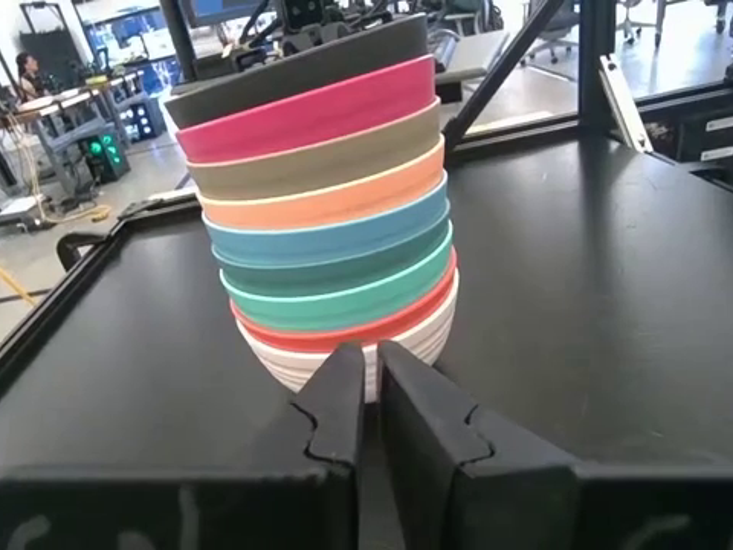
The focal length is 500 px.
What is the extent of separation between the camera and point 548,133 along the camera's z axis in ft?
2.42

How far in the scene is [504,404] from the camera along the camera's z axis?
318 mm

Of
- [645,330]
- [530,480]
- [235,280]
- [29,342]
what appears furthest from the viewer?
[29,342]

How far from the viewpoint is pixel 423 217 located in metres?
0.26

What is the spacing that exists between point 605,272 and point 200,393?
342mm

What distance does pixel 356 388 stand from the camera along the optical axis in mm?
80

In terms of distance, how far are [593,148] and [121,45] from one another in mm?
5524

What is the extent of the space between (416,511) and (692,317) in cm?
35.4

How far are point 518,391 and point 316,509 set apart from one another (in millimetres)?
312

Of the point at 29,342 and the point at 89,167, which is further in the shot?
the point at 89,167

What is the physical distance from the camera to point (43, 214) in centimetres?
388.3

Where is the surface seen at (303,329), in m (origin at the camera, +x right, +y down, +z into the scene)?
(-0.035, 0.029, 0.267)

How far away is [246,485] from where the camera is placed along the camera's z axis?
0.03 metres

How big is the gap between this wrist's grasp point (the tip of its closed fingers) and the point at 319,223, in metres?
0.14

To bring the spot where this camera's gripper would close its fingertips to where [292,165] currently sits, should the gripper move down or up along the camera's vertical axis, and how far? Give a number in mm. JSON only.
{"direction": "up", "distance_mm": 70}

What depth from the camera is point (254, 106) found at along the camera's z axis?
8.65 inches

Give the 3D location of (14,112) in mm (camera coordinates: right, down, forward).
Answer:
(-2861, -1324, 3757)

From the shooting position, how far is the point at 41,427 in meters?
0.37

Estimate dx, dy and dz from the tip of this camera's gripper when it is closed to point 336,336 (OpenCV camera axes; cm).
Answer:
(-1.8, 1.4, 16.0)

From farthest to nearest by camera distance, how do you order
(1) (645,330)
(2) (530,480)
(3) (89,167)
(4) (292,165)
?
(3) (89,167)
(1) (645,330)
(4) (292,165)
(2) (530,480)

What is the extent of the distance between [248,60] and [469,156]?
347 mm

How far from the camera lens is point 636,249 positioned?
0.45 meters

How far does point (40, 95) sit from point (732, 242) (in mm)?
5076

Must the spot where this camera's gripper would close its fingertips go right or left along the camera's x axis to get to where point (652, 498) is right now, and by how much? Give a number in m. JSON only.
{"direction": "right", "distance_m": 0.020}

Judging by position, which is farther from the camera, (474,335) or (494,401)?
(474,335)

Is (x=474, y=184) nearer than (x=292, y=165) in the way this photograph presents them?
No

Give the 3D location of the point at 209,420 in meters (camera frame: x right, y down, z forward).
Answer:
(-0.114, 0.106, 0.348)
